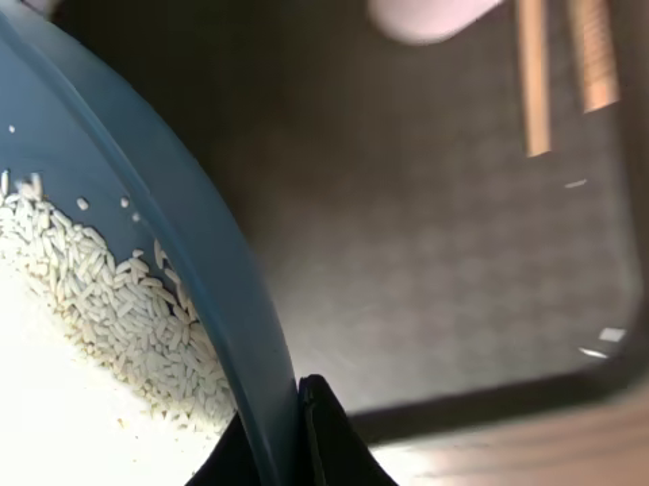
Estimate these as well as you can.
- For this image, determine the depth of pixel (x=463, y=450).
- About 22.4 centimeters
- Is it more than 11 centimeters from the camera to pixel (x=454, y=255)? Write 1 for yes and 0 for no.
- 1
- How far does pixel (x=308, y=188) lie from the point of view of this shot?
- About 20.7 centimeters
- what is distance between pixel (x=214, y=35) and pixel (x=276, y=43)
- About 2.9 centimeters
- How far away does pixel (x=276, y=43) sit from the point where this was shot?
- About 20.2 centimeters
